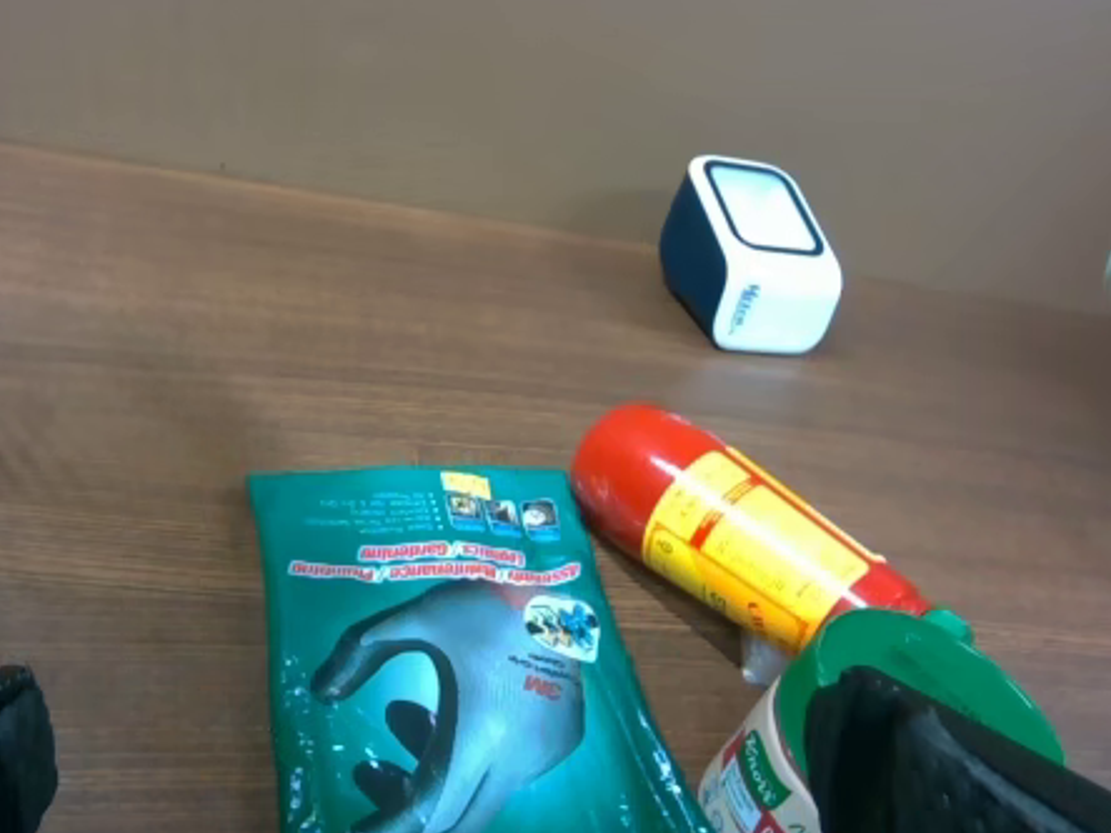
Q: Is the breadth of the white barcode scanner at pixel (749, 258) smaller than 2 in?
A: no
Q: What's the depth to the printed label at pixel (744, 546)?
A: 29.6 cm
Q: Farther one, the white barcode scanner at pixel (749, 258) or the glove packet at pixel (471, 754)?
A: the white barcode scanner
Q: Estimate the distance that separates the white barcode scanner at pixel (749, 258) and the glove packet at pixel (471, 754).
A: 37.6 cm
